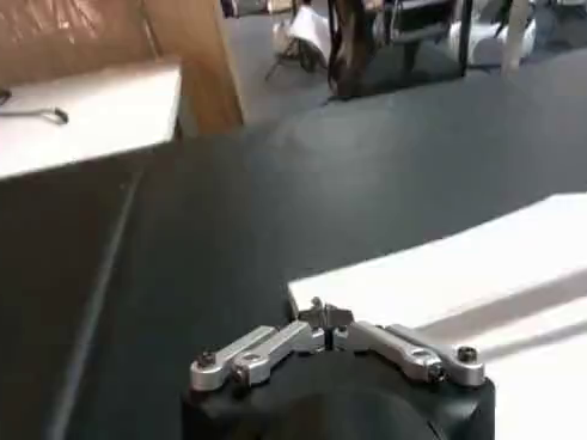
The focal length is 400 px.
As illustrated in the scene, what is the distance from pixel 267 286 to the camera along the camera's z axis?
34.4 centimetres

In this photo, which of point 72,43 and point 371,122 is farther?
point 72,43

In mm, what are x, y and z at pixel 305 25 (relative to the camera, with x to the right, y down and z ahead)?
(100, -1571, 3180)

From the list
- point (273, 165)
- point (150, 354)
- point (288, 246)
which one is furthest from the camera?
point (273, 165)

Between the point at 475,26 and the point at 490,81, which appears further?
the point at 475,26

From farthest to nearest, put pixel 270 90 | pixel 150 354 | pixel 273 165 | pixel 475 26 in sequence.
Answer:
pixel 270 90
pixel 475 26
pixel 273 165
pixel 150 354

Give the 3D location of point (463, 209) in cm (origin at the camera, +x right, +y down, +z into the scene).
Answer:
(16.5, -1.0, 37.8)

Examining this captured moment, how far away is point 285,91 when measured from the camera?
10.464 feet

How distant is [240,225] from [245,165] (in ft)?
0.413

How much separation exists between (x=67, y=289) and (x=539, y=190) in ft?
1.547

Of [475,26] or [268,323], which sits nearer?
[268,323]

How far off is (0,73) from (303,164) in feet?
3.751

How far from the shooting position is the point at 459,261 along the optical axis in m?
0.300

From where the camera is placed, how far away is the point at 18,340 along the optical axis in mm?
345

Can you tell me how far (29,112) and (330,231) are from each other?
824mm

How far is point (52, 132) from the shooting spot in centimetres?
76.9

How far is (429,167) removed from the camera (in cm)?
44.3

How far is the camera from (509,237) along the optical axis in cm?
30.9

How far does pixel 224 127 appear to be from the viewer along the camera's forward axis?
1.140 metres

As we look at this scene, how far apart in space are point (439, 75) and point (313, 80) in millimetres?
1805

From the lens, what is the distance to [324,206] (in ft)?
1.385

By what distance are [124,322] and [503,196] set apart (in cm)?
37.1

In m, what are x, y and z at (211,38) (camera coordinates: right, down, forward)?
(-0.204, -0.451, 0.985)
